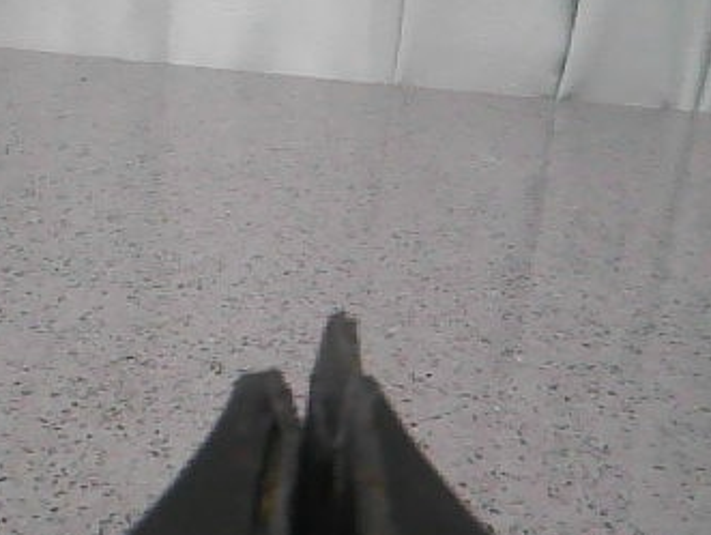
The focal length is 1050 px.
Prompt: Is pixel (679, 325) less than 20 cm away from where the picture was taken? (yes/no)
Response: No.

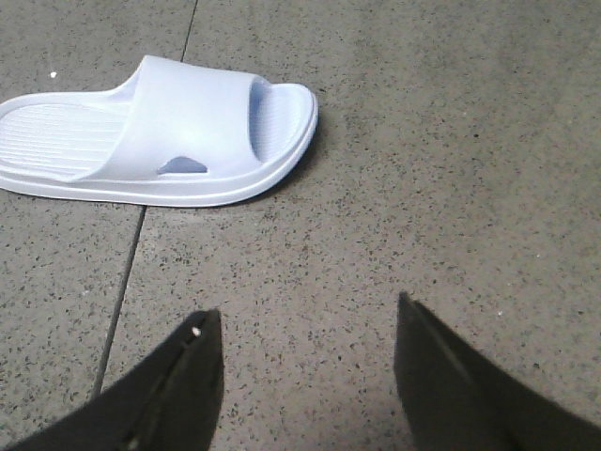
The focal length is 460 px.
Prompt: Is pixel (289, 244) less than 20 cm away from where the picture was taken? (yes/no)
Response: No.

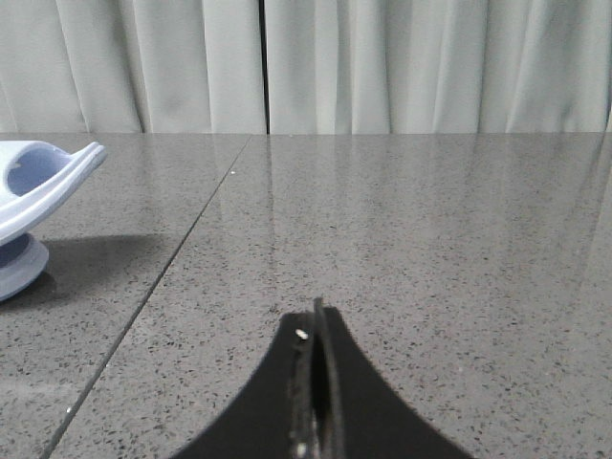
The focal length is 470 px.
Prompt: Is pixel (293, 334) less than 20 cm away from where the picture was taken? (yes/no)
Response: Yes.

